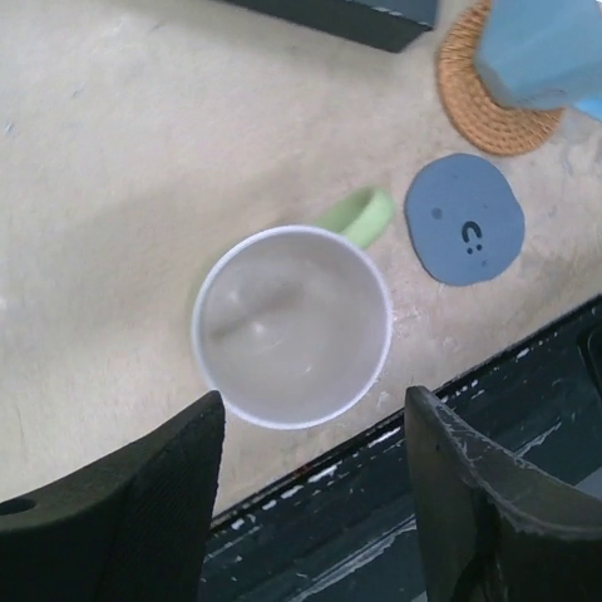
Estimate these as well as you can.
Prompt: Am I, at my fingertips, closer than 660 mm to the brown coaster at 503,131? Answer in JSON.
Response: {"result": true}

